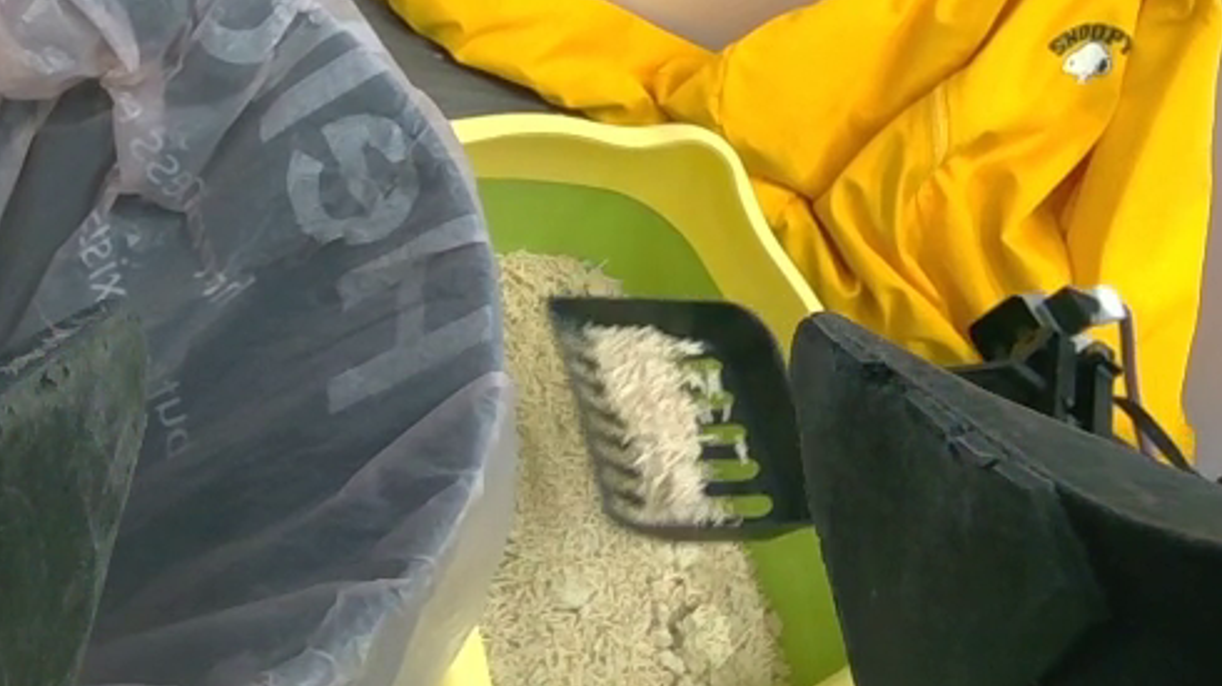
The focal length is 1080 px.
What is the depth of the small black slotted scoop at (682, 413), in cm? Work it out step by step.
Physical span ≈ 9.7 cm
Endpoints: (658, 301), (710, 539)
Span in pixels = √((710 - 658)² + (539 - 301)²) = 244 px
Distance from the camera = focal length · physical span / span in pixels = 1080 · 9.7 / 244 = 42.9 cm
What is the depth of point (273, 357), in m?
0.299
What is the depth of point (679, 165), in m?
0.545
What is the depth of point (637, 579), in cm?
52.1
